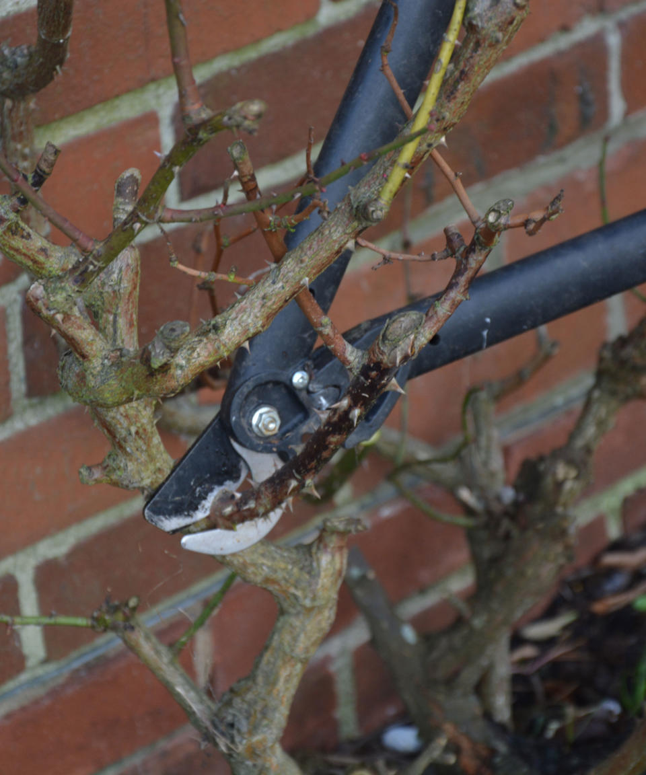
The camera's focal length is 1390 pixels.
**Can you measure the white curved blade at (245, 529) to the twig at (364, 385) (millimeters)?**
roughly 109 mm

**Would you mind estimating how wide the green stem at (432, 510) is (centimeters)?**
Somewhere near 0.6 cm.

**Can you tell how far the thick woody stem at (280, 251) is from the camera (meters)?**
Depth: 0.594 m.

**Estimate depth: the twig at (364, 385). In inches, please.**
Roughly 22.6 in.

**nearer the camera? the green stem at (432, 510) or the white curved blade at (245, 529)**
It's the white curved blade.

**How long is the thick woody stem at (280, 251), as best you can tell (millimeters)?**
Around 106 mm, longest side.

